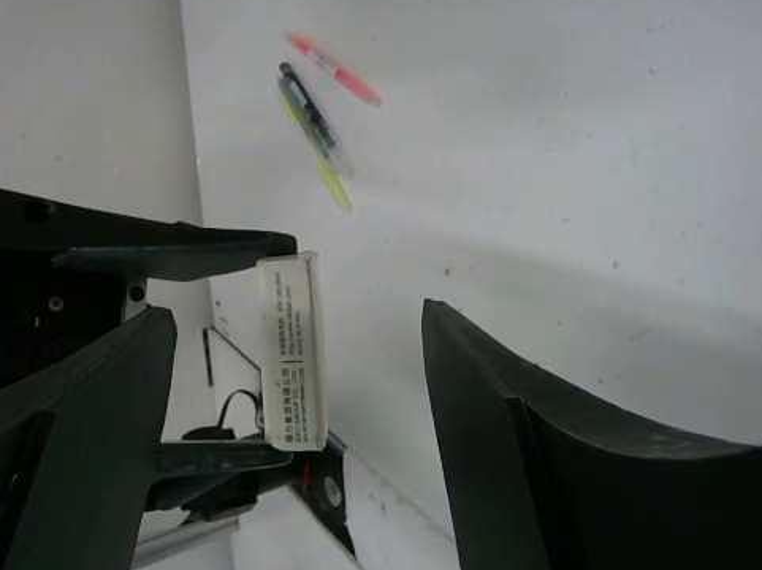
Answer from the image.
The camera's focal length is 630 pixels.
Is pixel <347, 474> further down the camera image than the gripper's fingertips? Yes.
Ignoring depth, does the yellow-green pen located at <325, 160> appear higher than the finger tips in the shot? Yes.
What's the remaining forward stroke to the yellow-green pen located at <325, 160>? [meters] Roughly 0.306 m ahead of the tips.
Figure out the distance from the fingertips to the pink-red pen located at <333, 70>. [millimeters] The fingertips are 378 mm from the pink-red pen located at <333, 70>.
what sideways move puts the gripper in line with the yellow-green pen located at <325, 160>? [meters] 0.012 m to the right, roughly.
